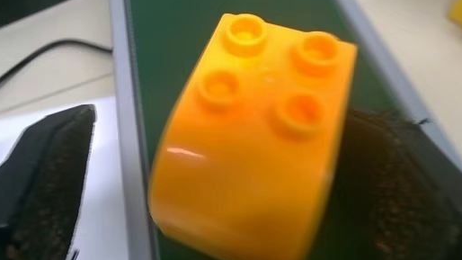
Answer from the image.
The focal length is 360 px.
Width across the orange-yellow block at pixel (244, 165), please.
3.9 centimeters.
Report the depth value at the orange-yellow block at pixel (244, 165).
7.9 centimeters.
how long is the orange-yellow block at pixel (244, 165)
6.2 centimeters.
